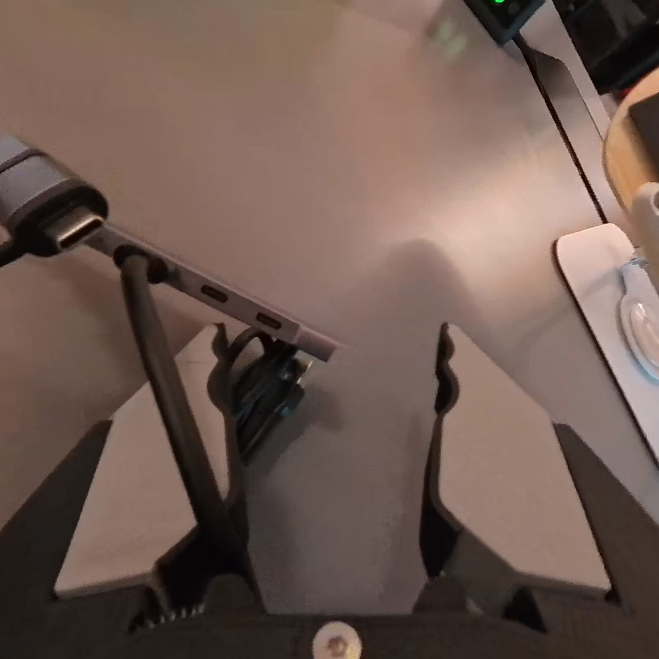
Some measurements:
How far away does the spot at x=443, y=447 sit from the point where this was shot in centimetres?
8.2 centimetres
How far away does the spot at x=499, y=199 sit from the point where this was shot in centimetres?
34.1 centimetres
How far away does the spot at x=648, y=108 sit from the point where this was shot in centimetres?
26.6 centimetres
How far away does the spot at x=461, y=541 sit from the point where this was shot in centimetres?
6.4 centimetres
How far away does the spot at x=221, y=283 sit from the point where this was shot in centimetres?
12.3 centimetres
